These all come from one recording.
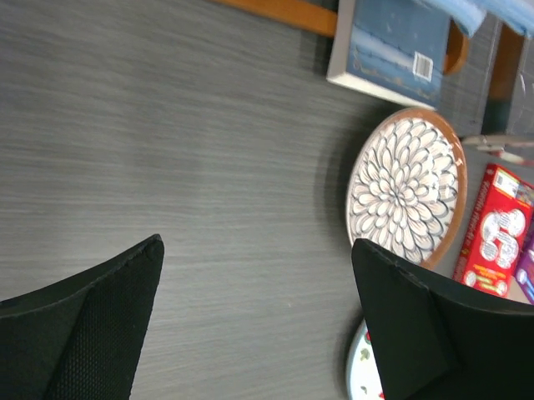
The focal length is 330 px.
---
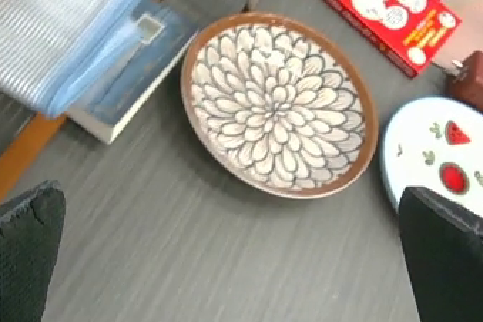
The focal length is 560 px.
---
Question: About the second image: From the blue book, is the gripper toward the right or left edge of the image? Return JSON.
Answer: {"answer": "right"}

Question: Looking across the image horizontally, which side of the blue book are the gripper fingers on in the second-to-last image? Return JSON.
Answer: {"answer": "left"}

